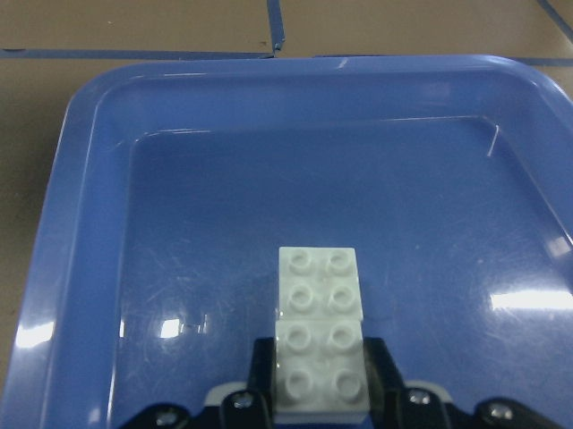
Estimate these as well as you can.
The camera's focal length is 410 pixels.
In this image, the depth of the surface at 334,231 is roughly 20 centimeters.
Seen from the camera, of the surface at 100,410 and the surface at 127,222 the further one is the surface at 127,222.
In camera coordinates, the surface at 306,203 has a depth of 21 centimeters.
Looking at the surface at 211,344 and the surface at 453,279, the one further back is the surface at 453,279.
